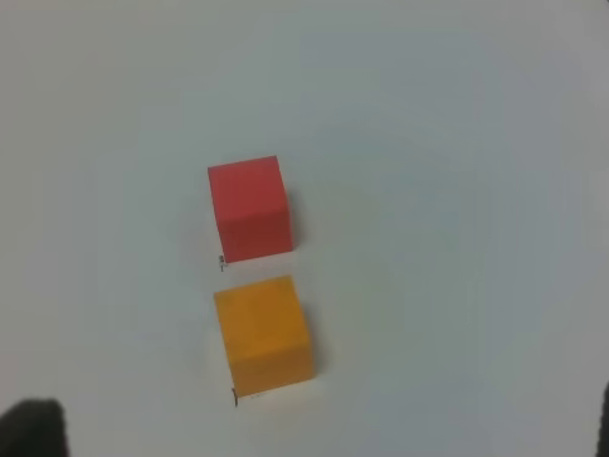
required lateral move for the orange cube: left
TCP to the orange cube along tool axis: 226 millimetres
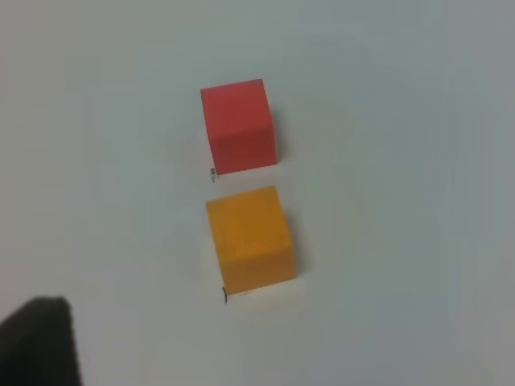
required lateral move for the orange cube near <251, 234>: left
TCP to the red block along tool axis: 296 millimetres
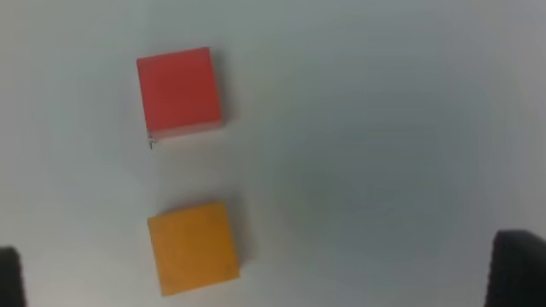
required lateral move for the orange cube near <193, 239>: left
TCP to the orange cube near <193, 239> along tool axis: 197 millimetres
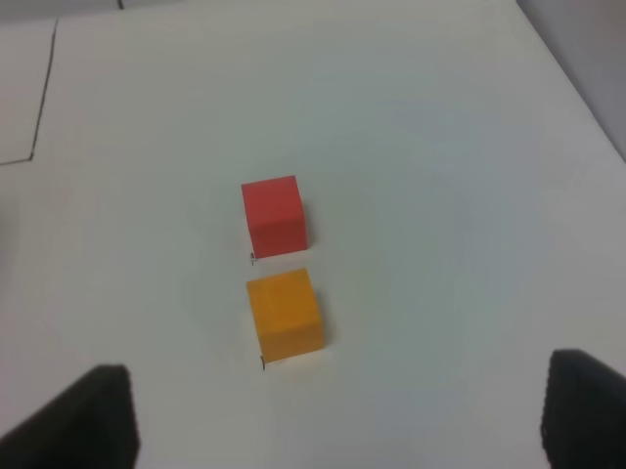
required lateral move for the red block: left
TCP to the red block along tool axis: 302 millimetres
